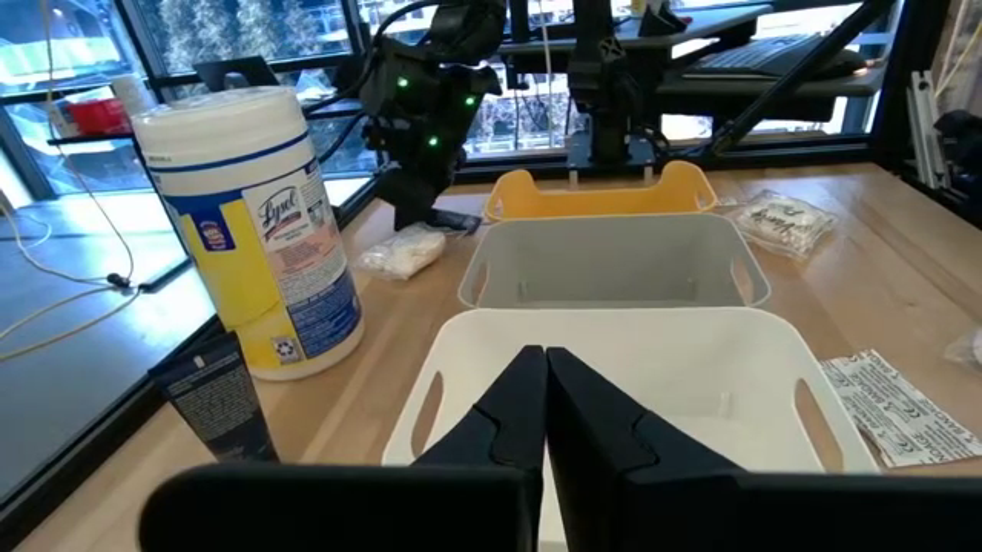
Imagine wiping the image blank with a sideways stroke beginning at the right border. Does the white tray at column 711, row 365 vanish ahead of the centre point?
Yes
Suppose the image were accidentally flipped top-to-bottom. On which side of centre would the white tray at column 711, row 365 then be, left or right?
Right
